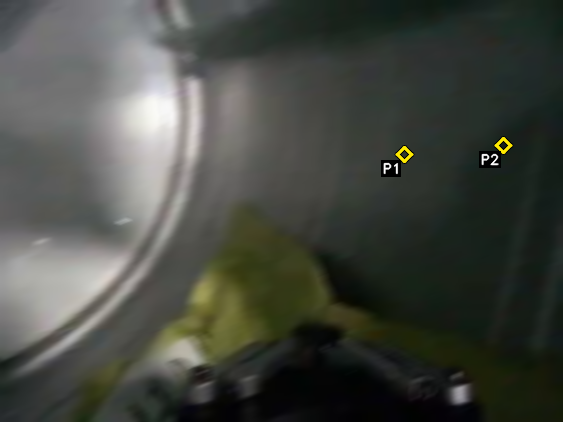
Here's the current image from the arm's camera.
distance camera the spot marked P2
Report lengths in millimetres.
220 mm

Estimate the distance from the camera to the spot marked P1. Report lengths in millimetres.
248 mm

